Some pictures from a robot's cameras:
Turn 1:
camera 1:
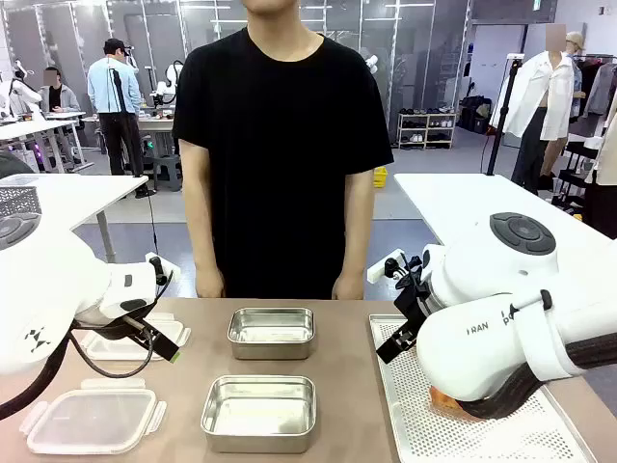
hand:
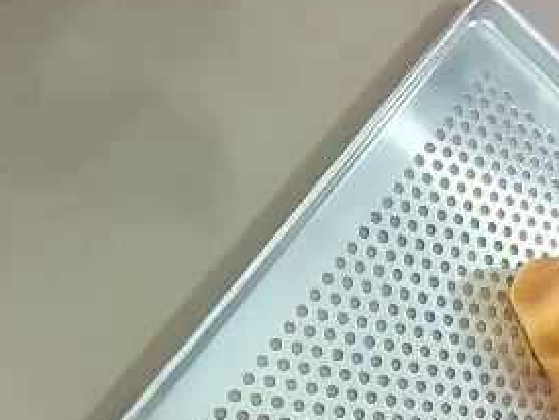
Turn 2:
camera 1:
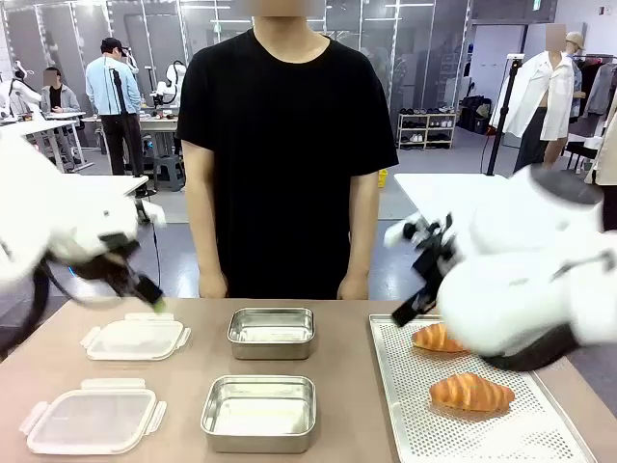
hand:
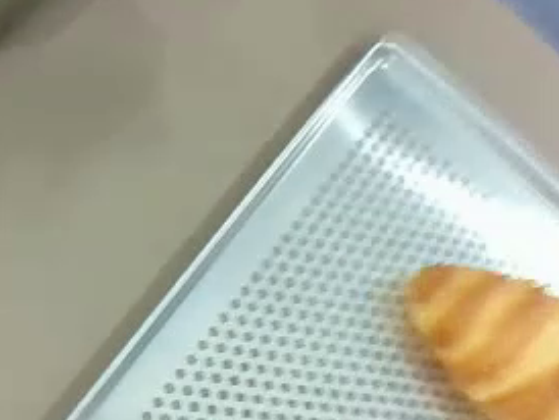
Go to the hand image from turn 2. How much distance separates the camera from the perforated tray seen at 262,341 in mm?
335
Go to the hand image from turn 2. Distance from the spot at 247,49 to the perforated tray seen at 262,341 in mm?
146
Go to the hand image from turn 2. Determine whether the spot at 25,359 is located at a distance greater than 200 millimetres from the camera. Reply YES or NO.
YES
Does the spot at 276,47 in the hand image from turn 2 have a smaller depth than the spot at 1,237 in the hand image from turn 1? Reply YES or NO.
NO
